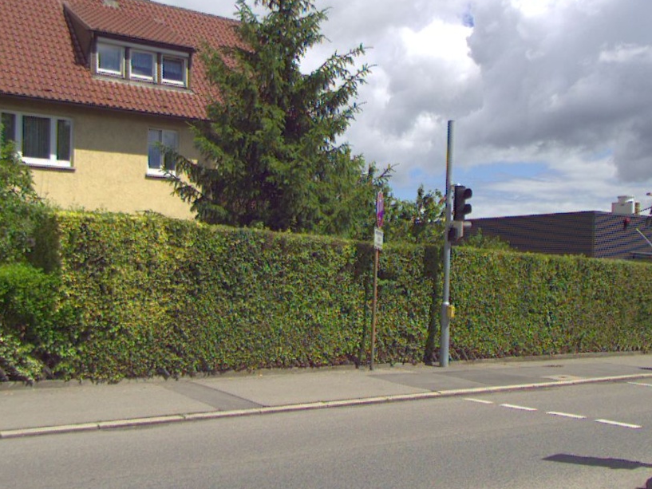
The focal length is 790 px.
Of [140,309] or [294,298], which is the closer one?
[140,309]

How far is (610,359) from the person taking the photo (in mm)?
15416

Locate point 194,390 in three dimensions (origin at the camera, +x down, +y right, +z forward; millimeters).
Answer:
(1817, -1712, 10031)

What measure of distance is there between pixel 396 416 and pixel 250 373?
124 inches

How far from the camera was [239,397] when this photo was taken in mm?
9653

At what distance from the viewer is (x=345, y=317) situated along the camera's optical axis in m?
13.0

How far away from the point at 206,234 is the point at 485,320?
6.35 meters

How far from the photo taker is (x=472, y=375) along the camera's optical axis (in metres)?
12.5

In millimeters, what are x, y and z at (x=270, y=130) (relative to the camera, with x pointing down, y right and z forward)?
(-2152, -1115, 15512)

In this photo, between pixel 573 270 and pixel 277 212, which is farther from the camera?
pixel 573 270

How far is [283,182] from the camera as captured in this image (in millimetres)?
14996

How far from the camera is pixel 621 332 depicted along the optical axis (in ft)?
58.8

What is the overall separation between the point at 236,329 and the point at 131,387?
7.31 feet

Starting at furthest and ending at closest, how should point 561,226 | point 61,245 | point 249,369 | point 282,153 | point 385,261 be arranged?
point 561,226 > point 282,153 > point 385,261 > point 249,369 > point 61,245

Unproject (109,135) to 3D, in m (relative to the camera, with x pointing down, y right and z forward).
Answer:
(-3.21, -6.64, 23.94)

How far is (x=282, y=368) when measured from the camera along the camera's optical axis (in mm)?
12179

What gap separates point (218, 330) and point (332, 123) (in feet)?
20.0

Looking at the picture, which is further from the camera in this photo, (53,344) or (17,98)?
(17,98)

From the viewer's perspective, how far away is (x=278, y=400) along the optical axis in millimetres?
9594

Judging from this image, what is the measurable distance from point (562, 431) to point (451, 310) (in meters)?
6.63

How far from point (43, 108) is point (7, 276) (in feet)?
47.7

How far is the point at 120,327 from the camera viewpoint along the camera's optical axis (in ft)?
34.7

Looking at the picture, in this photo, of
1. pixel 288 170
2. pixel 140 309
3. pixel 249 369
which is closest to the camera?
pixel 140 309
